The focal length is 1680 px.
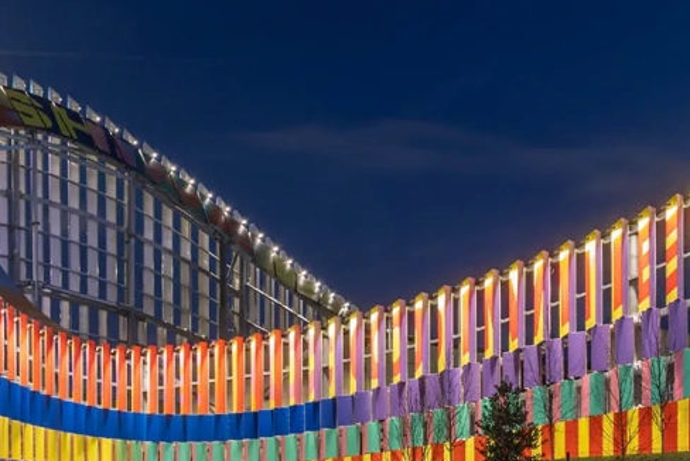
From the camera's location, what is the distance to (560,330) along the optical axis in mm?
63392

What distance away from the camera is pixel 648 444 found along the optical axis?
5760 cm

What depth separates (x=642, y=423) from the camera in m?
57.9

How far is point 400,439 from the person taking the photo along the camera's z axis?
2787 inches

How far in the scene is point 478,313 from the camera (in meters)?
68.7

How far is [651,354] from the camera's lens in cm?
5801

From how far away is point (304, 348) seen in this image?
80.6 metres

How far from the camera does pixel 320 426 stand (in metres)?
79.4

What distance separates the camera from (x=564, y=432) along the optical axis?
202ft
